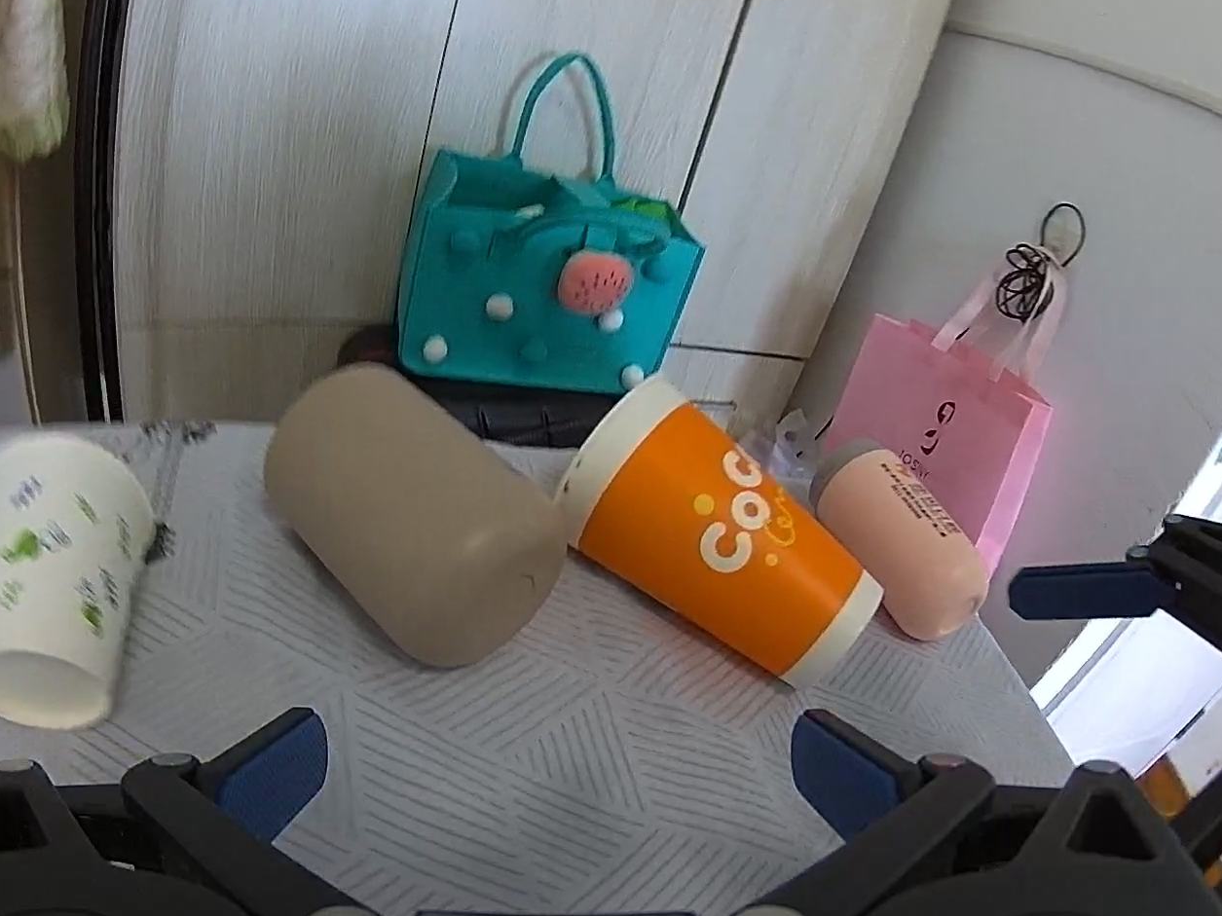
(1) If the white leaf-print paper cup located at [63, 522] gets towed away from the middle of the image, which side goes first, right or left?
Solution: Left
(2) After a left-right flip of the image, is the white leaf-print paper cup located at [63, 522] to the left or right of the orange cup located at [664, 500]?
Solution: Right
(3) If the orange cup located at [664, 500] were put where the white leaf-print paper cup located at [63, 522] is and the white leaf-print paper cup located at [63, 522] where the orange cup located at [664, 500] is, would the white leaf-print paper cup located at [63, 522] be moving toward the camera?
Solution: No
